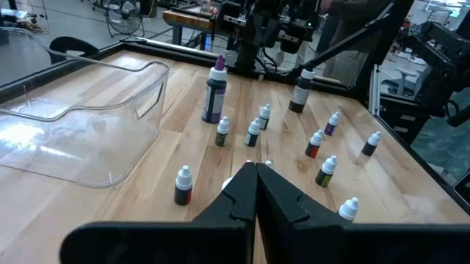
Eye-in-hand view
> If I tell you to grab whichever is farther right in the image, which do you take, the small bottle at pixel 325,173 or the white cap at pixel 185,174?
the small bottle
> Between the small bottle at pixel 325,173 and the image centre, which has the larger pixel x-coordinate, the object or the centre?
the object
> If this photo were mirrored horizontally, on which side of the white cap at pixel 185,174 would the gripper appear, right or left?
left
